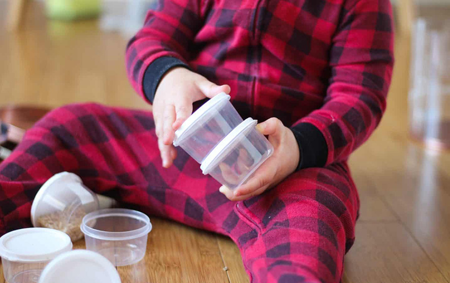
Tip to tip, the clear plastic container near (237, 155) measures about 6.0 centimeters.
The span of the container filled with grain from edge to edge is 6.9 centimeters.
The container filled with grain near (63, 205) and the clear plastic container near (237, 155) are 21.4 centimeters apart.
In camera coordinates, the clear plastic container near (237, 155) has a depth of 80.0 centimeters.
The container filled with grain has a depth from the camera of 90.1 centimeters.
